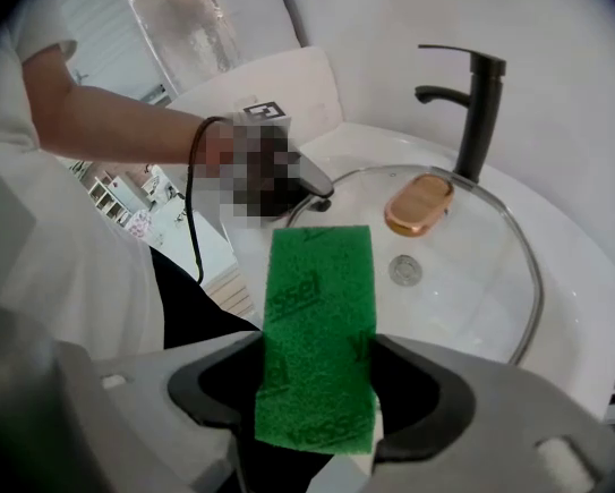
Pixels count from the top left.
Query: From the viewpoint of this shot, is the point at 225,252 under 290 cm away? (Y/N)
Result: Y
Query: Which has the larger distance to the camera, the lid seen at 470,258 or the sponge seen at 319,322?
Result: the lid
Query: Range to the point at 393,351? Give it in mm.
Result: 62 mm
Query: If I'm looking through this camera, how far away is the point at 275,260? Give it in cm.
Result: 10.1 cm
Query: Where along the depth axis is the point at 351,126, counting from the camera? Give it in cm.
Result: 39.9 cm
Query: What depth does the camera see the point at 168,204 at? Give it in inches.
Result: 122.2 in
